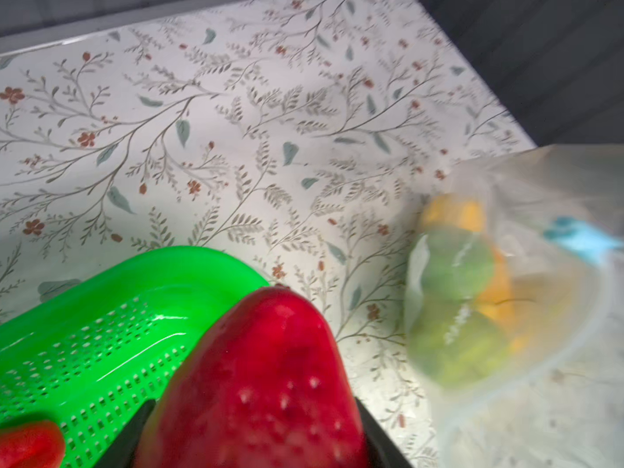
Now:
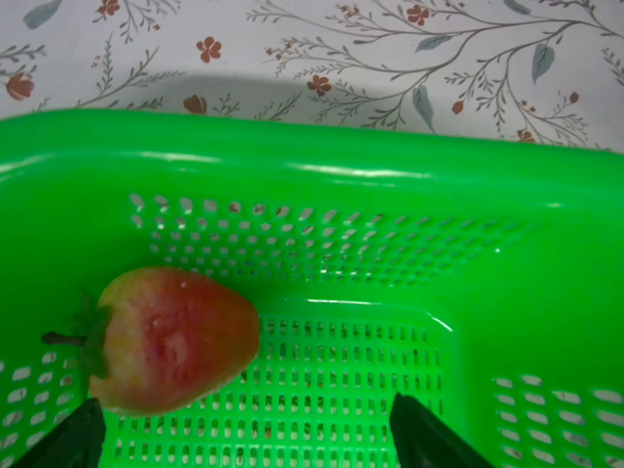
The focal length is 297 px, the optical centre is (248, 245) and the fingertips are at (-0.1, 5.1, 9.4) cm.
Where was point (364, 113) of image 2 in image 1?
[78, 229]
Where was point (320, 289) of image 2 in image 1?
[99, 369]
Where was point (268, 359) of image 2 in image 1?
[84, 443]
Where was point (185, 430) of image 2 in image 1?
out of view
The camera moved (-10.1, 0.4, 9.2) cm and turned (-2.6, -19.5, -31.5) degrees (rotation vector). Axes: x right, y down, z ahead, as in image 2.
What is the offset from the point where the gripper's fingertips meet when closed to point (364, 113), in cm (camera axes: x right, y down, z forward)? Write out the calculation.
Match in image 1: (78, 229)
Lens distortion: small
Corrected for the turn = (78, 229) rotated by (2.6, 19.5, 31.5) degrees = (221, 166)
Parallax in x = 221 - 364 = -143 px
Pixels from centre = 221 - 248 = -27 px
Depth = (focal length · move right - pixels from centre · move ahead) / parallax = (297 · (-10.1) - (-27) · 9.2) / (-143) = (-2999.7 - (-248.4)) / (-143) = -2751.3 / (-143) = 19.2 cm
Right of the camera ≈ 7.5 cm
Down from the camera ≈ -8.0 cm
Offset = (right, down, depth) - fingertips = (7.5, -8.0, 19.2) - (-0.1, 5.1, 9.4) = (7.6, -13.1, 9.8) cm
Between the fingers? no
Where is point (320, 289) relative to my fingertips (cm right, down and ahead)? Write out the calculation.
Match in image 1: (99, 369)
Lens distortion: small
Corrected for the turn = (99, 369) rotated by (2.6, 19.5, 31.5) degrees = (175, 282)
Parallax in x = 175 - 320 = -145 px
Pixels from centre = 175 - 248 = -73 px
Depth = (focal length · move right - pixels from centre · move ahead) / parallax = (297 · (-10.1) - (-73) · 9.2) / (-145) = (-2999.7 - (-671.6)) / (-145) = -2328.1 / (-145) = 16.1 cm
Right of the camera ≈ 3.9 cm
Down from the camera ≈ 2.2 cm
Offset = (right, down, depth) - fingertips = (3.9, 2.2, 16.1) - (-0.1, 5.1, 9.4) = (4.0, -2.9, 6.7) cm
Between the fingers? no
